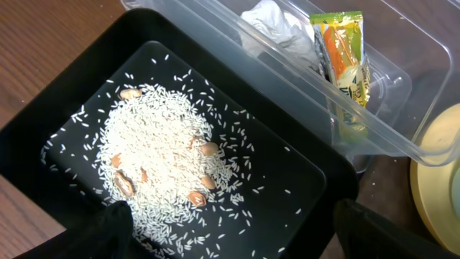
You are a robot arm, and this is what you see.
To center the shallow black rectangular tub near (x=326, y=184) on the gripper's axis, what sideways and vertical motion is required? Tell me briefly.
Move 10 centimeters right and 9 centimeters down.
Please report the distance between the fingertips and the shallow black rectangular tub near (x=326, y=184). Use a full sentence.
The gap between the jaw tips and the shallow black rectangular tub is about 18 centimeters.
